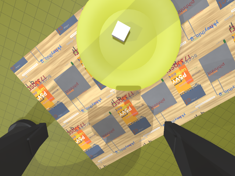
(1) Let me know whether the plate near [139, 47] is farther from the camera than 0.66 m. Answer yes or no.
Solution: no
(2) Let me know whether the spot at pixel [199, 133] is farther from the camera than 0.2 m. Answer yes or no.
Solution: yes
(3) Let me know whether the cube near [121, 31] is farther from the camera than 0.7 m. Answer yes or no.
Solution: no
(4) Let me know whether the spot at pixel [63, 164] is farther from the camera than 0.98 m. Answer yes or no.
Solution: no
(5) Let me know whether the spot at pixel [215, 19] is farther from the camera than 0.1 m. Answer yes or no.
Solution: yes
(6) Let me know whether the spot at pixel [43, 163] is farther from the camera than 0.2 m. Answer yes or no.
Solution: yes
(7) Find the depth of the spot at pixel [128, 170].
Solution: I'd estimate 0.429 m.
